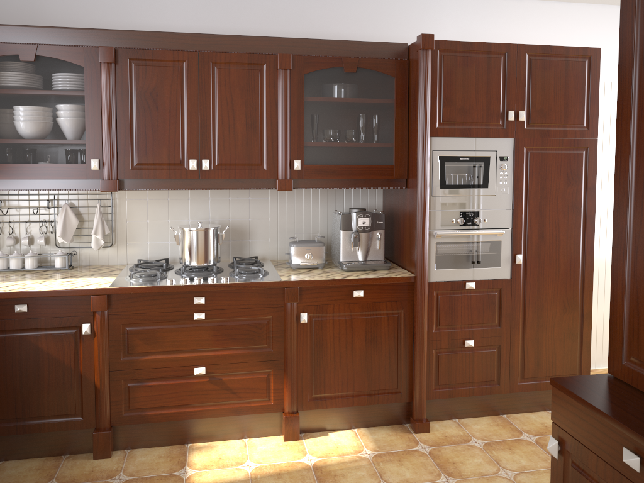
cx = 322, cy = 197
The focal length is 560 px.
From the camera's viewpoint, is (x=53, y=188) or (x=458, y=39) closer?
(x=53, y=188)

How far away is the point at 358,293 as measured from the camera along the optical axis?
2823 mm

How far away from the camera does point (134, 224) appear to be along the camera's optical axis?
3.18m

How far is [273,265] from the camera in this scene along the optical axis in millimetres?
3136

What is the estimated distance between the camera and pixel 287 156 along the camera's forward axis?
9.30ft

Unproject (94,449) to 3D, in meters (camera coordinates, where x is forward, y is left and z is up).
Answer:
(2.60, 1.06, -1.18)

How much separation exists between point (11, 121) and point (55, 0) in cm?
84

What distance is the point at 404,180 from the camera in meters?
3.01

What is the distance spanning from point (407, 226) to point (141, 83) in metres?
1.55

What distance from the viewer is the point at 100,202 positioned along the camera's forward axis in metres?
3.13

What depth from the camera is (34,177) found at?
2.63 metres

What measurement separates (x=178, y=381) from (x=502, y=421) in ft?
5.66

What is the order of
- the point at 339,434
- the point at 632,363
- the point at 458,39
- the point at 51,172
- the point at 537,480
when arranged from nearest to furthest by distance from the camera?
the point at 632,363 < the point at 537,480 < the point at 51,172 < the point at 339,434 < the point at 458,39

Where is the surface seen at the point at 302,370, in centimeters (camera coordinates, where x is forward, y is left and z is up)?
(282, 10, -88)

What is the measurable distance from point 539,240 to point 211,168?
5.91ft

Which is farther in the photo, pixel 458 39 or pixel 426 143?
pixel 458 39

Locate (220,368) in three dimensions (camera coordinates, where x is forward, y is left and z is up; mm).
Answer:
(2739, 500, -847)

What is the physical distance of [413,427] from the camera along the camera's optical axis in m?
2.89

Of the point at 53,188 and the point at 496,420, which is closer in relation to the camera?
the point at 53,188

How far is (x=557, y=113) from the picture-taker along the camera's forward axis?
301 cm

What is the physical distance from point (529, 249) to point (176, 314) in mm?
1885

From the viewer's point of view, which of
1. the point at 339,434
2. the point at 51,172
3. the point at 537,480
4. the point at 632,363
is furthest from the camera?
the point at 339,434

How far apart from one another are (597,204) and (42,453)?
3.56 metres
